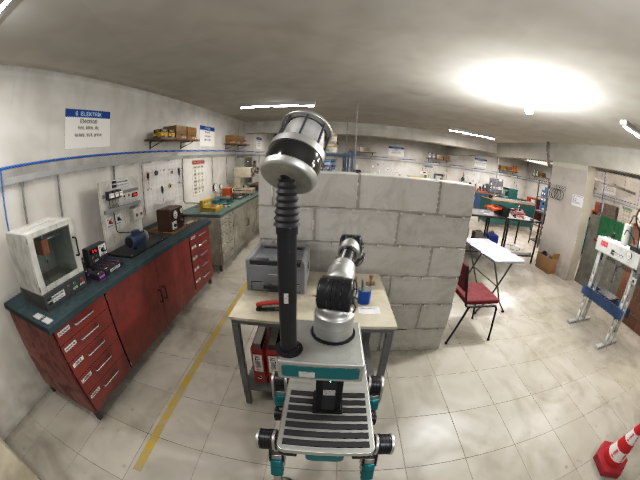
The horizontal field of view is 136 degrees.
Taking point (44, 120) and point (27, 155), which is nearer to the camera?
point (27, 155)

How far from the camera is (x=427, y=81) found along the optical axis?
2.270 metres

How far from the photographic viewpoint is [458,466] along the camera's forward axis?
1.080 meters

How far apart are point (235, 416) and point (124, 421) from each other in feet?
2.730

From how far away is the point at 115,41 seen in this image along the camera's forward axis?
3.533 feet

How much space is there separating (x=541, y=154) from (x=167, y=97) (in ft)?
22.437

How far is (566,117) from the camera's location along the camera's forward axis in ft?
6.654

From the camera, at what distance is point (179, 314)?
2.598 meters

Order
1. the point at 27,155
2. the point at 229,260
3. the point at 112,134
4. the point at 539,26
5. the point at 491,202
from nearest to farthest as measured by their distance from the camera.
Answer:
the point at 539,26, the point at 27,155, the point at 112,134, the point at 229,260, the point at 491,202

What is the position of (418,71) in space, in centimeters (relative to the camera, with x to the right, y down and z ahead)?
(90.0, -154.0, 202.4)

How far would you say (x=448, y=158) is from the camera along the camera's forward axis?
921.8 cm

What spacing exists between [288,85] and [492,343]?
3.664m

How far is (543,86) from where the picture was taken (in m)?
1.504

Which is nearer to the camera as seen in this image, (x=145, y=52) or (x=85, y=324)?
(x=85, y=324)

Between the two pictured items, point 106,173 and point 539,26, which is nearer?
point 539,26

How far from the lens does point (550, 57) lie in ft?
3.309

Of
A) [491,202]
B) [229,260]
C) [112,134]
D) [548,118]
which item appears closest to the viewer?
[112,134]

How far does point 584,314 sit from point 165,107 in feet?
20.535

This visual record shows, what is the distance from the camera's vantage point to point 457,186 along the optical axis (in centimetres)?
178.2

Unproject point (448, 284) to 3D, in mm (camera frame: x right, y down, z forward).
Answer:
(1051, 364, 2020)

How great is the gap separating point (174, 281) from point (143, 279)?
0.508 metres

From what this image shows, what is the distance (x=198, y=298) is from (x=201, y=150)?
8.108 ft

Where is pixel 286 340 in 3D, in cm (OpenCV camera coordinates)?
(-10.1, 30.3, 77.2)
